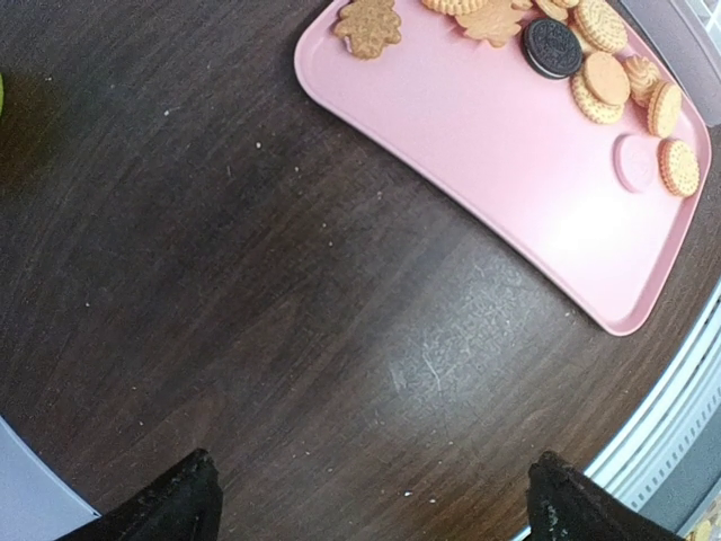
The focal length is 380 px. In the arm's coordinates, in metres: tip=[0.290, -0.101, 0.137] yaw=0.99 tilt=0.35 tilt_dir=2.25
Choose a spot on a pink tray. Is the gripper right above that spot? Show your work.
Pink tray: at (499, 134)
Spot straight below the gripper: (349, 351)
Gap right in the picture ≈ 0.093 m
Gap up in the picture ≈ 0.134 m
Picture right, in the arm's axes = (cos(yaw), sin(yaw)) = (cos(0.99), sin(0.99)) = (0.549, 0.836)
Picture up, in the arm's axes = (-sin(yaw), cos(yaw)) = (-0.836, 0.549)
Move = gap right * picture right + gap up * picture up = 0.093 * (0.549, 0.836) + 0.134 * (-0.836, 0.549) = (-0.061, 0.151) m
Target = tip + move = (0.290, -0.101) + (-0.061, 0.151) = (0.229, 0.050) m
Length of the move = sqrt((-0.061)^2 + 0.151^2) = 0.163 m
Lined up (within 0.02 m)? 0.163 >= 0.02, so no
